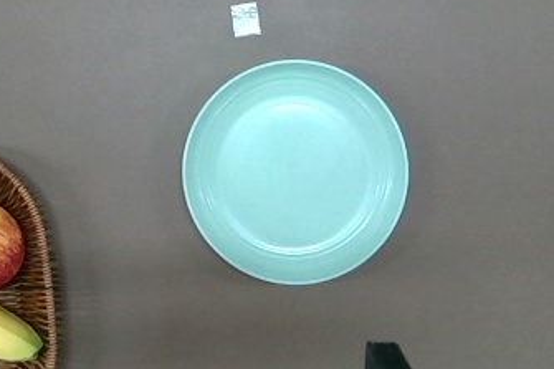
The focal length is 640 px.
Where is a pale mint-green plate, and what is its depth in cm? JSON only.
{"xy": [296, 156], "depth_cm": 58.0}
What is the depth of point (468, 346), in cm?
57.9
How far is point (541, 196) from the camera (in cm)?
57.8
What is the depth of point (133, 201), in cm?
59.0
